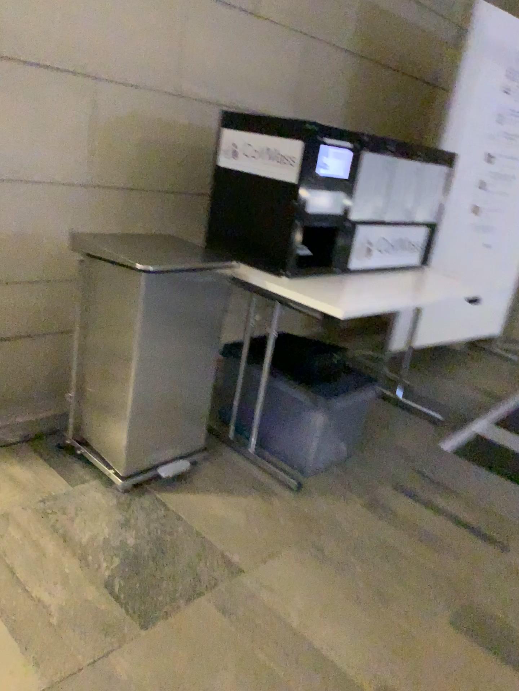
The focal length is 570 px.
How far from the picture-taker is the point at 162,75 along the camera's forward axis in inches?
90.0

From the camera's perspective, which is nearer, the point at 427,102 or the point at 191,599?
the point at 191,599

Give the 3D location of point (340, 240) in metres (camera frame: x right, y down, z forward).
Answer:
(0.29, -0.35, 2.06)

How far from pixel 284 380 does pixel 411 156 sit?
1.00 meters

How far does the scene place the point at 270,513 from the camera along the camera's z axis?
1919 millimetres

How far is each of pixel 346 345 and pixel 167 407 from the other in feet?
6.80

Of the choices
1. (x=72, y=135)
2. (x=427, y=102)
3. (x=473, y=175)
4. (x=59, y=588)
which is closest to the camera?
(x=59, y=588)

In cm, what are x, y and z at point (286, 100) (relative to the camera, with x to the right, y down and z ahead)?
(14, -116, 279)

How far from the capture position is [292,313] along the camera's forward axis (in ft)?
11.4

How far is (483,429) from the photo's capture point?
2.78m

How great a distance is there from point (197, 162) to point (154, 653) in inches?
77.5

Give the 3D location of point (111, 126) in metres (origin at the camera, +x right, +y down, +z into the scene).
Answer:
(-0.57, -0.82, 2.21)

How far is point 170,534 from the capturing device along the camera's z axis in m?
1.73

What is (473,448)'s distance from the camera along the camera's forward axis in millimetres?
2594

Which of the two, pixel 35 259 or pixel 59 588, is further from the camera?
pixel 35 259

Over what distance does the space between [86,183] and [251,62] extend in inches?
38.2

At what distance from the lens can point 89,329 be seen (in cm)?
202

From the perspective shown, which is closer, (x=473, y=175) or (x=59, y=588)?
(x=59, y=588)

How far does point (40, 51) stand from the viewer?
6.38 ft

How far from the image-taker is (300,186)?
6.22ft

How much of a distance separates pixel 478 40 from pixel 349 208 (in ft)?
5.72

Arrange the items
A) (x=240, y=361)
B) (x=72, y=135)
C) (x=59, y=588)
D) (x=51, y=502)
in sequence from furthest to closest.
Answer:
(x=240, y=361), (x=72, y=135), (x=51, y=502), (x=59, y=588)

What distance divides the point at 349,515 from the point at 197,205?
4.99 ft
